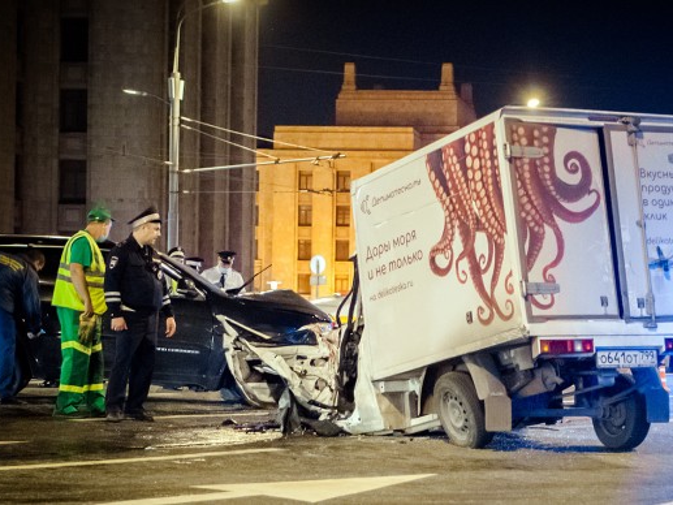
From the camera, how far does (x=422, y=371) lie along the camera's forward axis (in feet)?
38.3

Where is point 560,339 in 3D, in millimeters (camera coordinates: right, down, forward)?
(1571, 607, 10342)

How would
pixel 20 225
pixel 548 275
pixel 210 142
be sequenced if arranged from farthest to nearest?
1. pixel 210 142
2. pixel 20 225
3. pixel 548 275

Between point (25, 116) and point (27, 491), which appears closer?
point (27, 491)

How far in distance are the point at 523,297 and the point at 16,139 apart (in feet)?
154

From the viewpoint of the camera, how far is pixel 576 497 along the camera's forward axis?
8341 millimetres

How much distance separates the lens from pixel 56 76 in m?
56.5

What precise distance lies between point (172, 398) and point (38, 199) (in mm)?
40236

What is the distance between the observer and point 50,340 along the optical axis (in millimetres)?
15012

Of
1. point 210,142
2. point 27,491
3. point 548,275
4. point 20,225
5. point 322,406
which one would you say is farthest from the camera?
point 210,142

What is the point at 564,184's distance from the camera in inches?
420

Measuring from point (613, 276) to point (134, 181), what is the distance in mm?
46744

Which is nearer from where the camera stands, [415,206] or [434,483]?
[434,483]

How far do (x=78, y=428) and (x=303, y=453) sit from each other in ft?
8.01

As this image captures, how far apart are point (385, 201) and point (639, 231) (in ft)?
7.01

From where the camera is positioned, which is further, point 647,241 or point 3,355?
point 3,355

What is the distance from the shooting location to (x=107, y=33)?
186 feet

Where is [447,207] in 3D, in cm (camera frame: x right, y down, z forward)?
(84, -34, 1114)

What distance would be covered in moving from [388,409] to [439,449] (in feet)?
3.52

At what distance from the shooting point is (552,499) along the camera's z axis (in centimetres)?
826

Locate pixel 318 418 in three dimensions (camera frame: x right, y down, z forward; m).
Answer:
(-0.16, 1.42, 12.57)

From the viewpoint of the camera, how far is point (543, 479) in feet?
30.1

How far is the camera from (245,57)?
77169 millimetres
